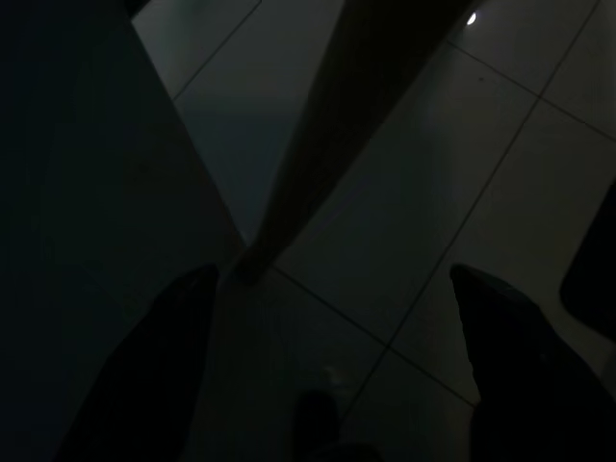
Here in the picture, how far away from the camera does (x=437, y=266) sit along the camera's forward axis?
691 mm

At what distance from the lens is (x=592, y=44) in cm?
82.1

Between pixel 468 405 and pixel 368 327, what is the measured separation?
0.667ft

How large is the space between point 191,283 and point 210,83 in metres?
0.755

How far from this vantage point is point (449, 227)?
2.338ft

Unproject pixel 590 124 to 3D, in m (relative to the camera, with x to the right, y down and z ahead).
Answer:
(0.566, -0.213, 0.788)

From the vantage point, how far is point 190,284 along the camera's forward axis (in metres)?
0.094

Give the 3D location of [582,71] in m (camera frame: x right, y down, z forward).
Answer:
(0.565, -0.329, 0.810)

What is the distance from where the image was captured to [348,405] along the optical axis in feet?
2.056

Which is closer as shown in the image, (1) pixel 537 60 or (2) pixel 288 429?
(2) pixel 288 429

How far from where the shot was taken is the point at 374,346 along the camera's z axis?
2.136ft

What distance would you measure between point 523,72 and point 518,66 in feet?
0.051

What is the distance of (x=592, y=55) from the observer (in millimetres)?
817

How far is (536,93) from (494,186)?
0.752 ft

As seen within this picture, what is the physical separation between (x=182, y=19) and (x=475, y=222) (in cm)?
70.5

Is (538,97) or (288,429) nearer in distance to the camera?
(288,429)

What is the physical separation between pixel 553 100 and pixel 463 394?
60.8cm

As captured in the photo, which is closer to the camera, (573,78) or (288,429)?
(288,429)

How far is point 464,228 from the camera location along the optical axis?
71.5 cm

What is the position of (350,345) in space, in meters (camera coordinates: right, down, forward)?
(0.066, 0.192, 0.651)

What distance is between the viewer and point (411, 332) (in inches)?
25.95
